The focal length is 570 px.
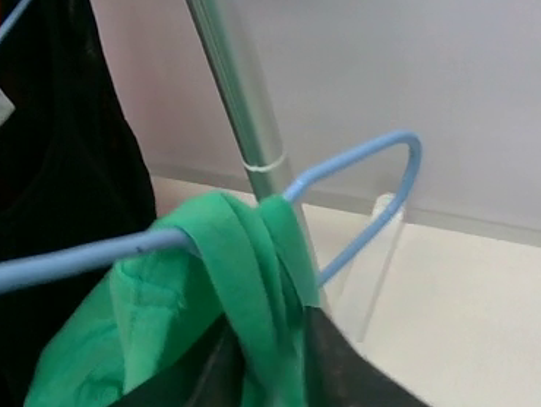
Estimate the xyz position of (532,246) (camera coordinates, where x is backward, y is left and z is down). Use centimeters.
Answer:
(-53.4, -24.8, 4.1)

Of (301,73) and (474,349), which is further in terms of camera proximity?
(301,73)

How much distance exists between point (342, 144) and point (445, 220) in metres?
0.128

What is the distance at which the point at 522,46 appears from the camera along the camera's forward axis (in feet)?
1.432

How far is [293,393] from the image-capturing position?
0.443ft

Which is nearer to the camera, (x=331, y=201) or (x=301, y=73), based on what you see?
(x=301, y=73)

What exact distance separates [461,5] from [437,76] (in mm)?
64

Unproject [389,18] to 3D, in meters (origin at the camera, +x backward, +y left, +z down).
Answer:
(-0.459, -0.093, -0.144)

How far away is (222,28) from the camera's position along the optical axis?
0.794 ft

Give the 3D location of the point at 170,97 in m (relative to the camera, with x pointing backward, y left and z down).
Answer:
(-0.611, 0.105, -0.110)

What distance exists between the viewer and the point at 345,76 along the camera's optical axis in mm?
513

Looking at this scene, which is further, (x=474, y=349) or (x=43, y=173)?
(x=474, y=349)

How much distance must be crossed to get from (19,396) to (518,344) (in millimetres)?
394

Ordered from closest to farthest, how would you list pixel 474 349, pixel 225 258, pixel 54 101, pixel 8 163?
pixel 225 258 < pixel 8 163 < pixel 54 101 < pixel 474 349

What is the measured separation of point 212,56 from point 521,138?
34.0 centimetres

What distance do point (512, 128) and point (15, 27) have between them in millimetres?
388

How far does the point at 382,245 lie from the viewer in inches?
21.24

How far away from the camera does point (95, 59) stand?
0.434 meters

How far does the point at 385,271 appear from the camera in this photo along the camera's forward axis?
53.1 centimetres

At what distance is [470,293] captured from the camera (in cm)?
51.1

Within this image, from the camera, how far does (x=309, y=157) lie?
0.600 metres

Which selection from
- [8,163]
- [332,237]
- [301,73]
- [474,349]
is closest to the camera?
[8,163]

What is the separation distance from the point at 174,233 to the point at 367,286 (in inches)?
16.36
